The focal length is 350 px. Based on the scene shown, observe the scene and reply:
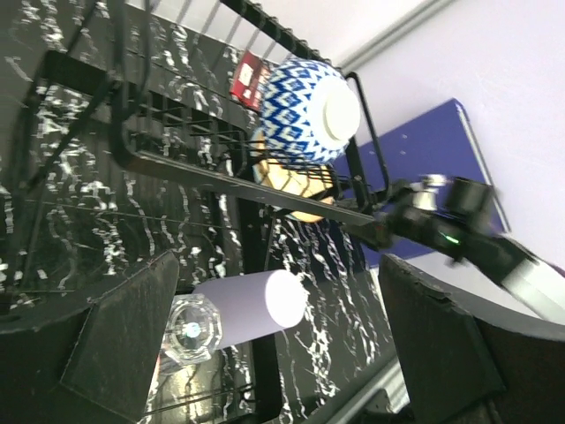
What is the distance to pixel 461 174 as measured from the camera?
0.685 m

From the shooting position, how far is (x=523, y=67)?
67.6cm

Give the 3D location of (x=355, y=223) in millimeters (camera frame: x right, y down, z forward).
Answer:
(73, 8, 350)

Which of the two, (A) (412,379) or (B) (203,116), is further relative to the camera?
(B) (203,116)

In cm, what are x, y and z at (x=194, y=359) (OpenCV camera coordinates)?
(-8.1, 13.2, 31.2)

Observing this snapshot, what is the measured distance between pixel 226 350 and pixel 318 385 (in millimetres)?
196

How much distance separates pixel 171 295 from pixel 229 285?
248 millimetres

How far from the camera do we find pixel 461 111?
68.5 cm

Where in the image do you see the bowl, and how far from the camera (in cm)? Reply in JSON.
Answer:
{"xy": [305, 109], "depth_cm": 31.4}

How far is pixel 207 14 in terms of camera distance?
61.7 centimetres

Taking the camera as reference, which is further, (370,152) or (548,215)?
(370,152)

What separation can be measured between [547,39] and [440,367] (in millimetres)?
816

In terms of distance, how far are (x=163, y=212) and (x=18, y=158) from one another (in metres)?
0.168

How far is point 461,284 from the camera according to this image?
2.479ft

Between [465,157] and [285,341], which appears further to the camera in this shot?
[465,157]

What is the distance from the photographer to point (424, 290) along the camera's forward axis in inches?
4.08

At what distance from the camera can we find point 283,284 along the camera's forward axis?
0.364 meters

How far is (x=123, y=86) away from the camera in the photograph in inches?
7.48
